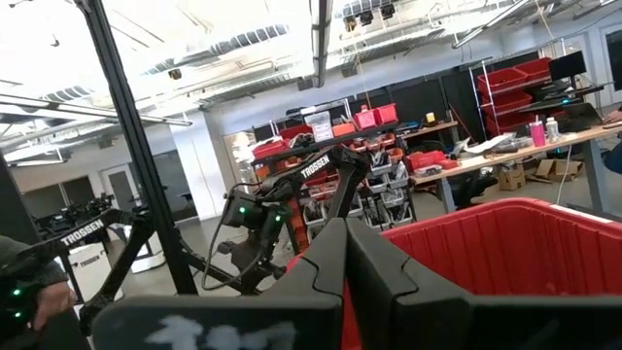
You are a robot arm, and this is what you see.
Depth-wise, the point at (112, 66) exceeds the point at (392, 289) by 2.1 ft.
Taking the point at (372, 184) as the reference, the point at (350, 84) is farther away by 8.2 ft.
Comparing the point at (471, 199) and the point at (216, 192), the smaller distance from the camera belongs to the point at (471, 199).
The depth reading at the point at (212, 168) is 16.5 ft.
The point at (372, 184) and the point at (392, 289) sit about 7.9 ft from each other.
